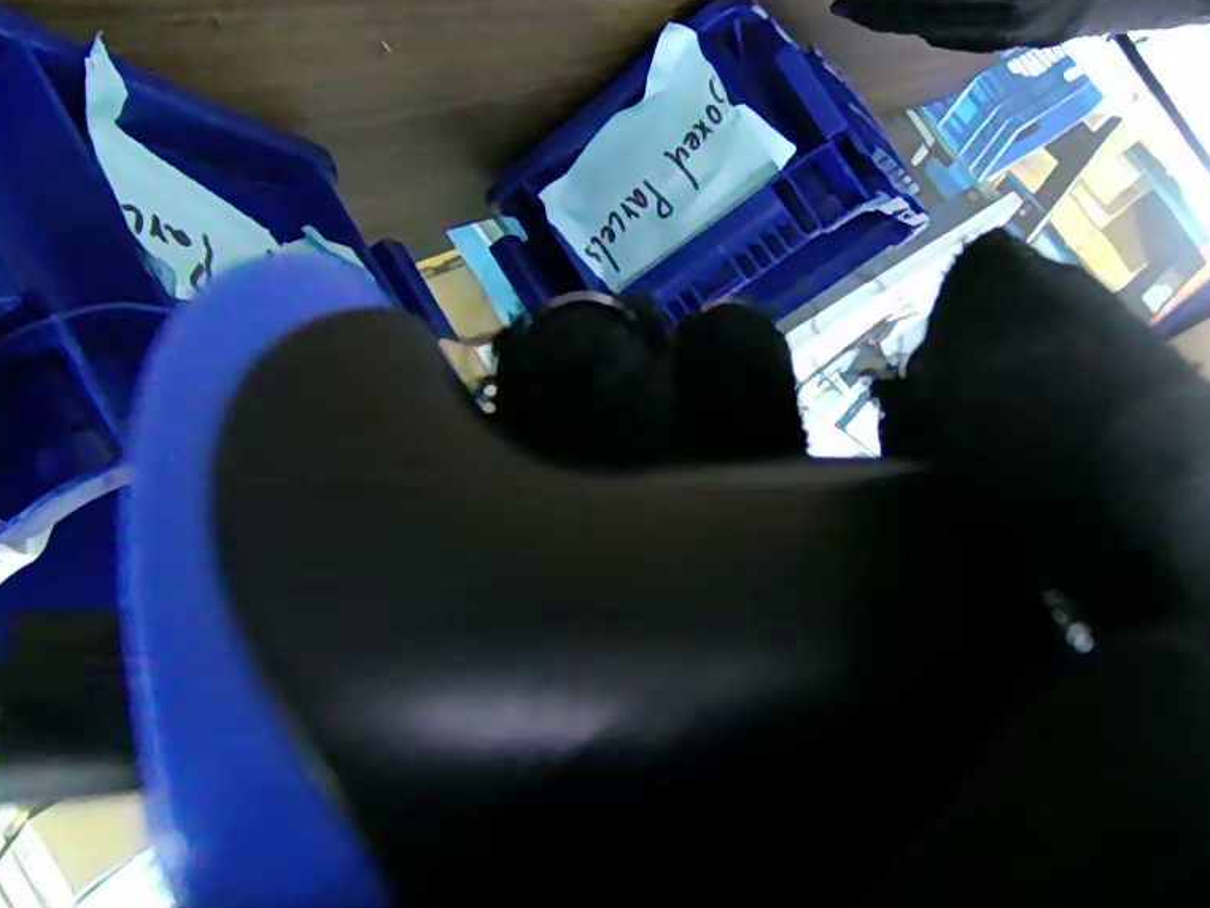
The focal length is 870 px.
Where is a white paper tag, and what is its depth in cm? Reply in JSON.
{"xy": [684, 155], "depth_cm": 46.7}
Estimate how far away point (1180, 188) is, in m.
1.066
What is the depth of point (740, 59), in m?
0.471
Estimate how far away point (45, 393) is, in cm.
18.8
